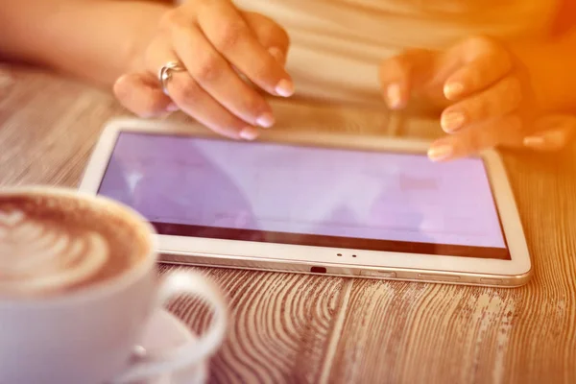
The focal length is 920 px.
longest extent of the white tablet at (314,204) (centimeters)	24
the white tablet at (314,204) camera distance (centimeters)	50
